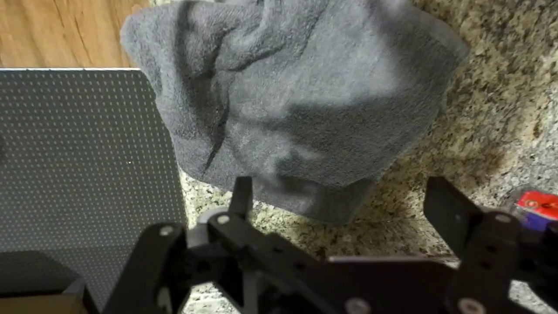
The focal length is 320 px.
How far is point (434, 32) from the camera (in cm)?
35.6
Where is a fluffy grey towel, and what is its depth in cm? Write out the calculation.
Position in the image: (299, 83)
Edges: (159, 111), (437, 111)
Span in the image = 437 - 159 = 278 px
Physical span ~ 31.4 cm
Distance = focal length * physical span / span in the image = 320 * 31.4 / 278 = 36.1 cm
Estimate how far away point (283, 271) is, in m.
0.082
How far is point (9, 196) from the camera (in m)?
1.407
